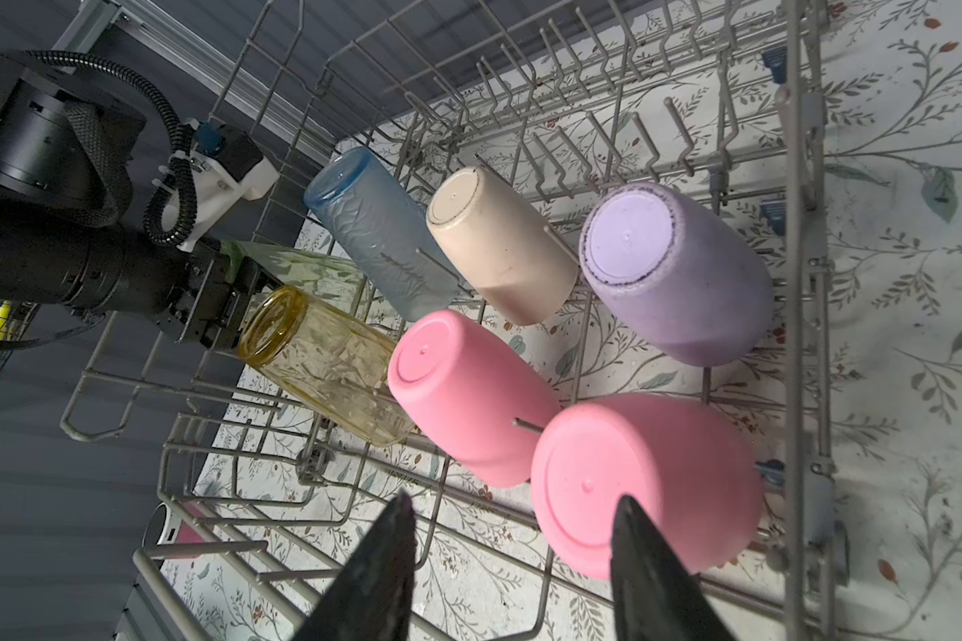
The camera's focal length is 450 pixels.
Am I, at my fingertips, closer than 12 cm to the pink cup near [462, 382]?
nope
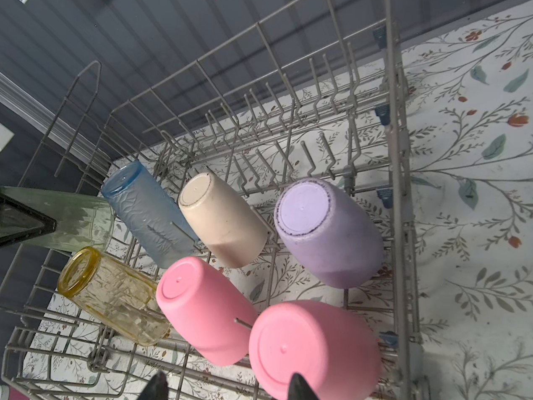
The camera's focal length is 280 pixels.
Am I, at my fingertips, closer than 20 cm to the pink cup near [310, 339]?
yep
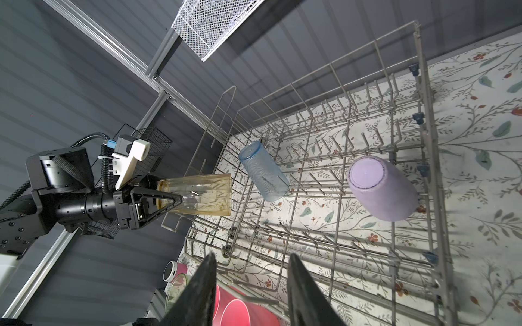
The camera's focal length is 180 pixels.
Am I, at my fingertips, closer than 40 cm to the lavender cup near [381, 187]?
yep
